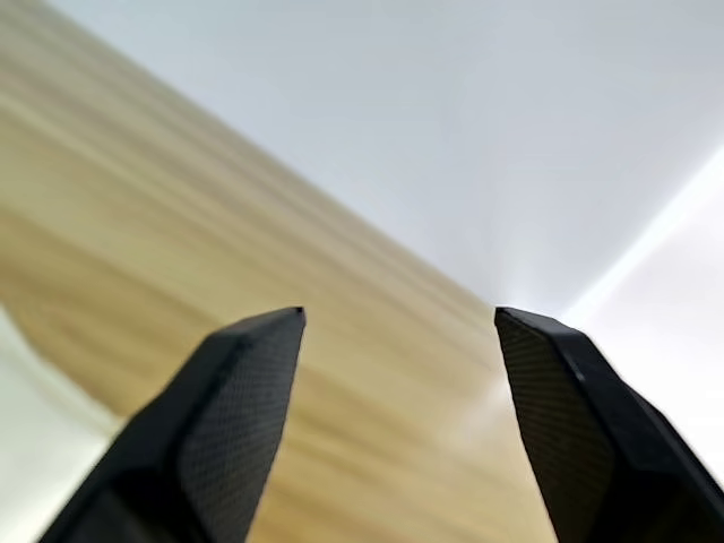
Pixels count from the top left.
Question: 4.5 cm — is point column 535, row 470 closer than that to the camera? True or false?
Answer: false

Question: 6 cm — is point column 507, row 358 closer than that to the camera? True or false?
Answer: false

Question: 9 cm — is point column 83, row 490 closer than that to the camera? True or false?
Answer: true

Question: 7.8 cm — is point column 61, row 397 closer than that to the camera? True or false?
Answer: false

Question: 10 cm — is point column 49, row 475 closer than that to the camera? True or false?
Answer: false

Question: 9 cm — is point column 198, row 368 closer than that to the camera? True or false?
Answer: true

